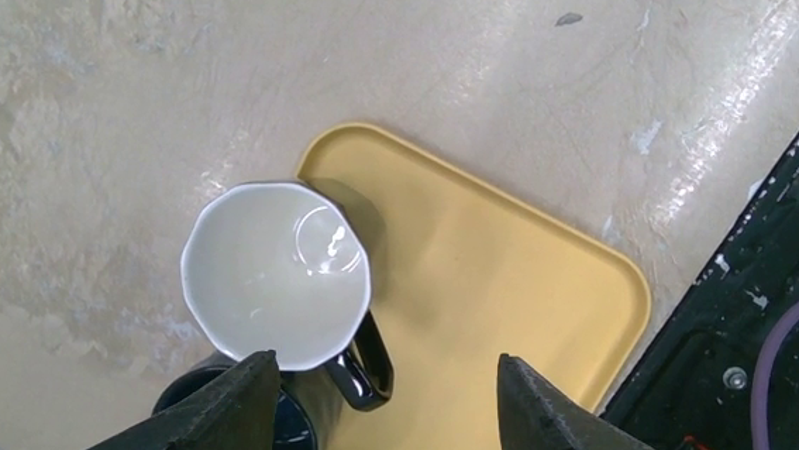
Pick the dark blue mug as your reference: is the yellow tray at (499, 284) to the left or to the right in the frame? right
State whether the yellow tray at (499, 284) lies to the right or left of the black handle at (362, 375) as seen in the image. right
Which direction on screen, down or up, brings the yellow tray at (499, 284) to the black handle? down
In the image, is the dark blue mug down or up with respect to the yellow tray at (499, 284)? down
